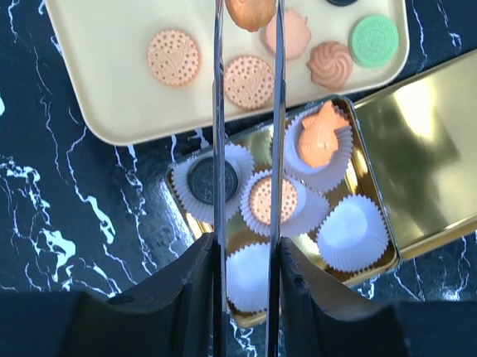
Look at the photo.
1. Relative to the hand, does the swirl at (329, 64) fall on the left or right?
right
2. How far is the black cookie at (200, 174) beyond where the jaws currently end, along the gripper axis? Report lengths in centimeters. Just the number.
13.5
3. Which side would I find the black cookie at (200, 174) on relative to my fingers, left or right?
left
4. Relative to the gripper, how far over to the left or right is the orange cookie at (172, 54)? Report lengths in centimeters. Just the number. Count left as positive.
+7.0
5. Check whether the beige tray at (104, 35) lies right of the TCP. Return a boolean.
false
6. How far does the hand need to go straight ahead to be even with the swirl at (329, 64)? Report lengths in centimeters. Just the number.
20.4
